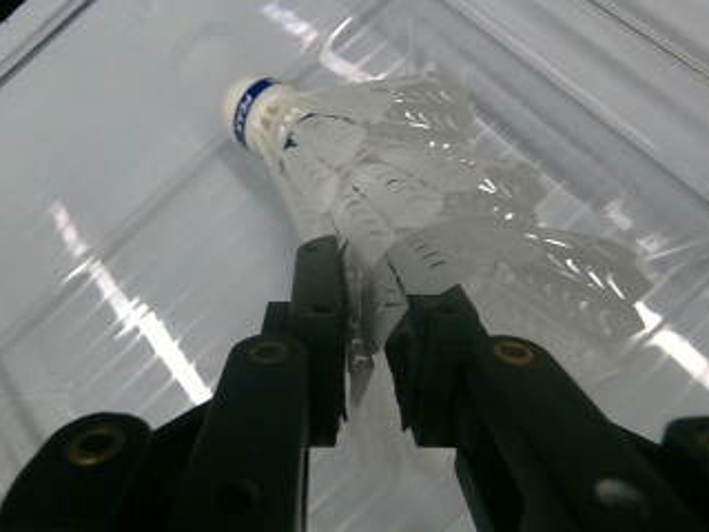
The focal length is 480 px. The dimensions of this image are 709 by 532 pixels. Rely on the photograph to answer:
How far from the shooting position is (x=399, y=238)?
11.0 centimetres

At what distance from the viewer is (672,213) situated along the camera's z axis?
158 millimetres

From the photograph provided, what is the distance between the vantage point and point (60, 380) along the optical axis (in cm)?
17.3

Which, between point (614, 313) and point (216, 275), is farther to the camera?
point (216, 275)

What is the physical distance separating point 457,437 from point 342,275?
0.123ft

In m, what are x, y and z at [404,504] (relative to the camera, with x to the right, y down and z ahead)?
(0.015, 0.074, 0.149)

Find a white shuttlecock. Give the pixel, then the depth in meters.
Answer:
(388, 189), 0.119 meters

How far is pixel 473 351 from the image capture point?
7.5 centimetres

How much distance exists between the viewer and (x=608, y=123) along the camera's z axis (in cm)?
16.7

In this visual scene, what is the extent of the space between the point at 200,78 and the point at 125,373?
0.396ft

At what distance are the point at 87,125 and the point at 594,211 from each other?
0.655 ft

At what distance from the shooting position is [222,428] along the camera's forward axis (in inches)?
2.23

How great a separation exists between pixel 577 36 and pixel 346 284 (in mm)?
141

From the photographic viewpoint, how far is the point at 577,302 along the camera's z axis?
0.134 metres

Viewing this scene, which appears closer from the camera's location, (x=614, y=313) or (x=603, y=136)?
(x=614, y=313)

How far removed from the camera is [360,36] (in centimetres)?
18.7

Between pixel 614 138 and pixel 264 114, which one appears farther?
pixel 614 138

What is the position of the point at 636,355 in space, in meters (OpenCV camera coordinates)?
(0.085, 0.027, 0.150)
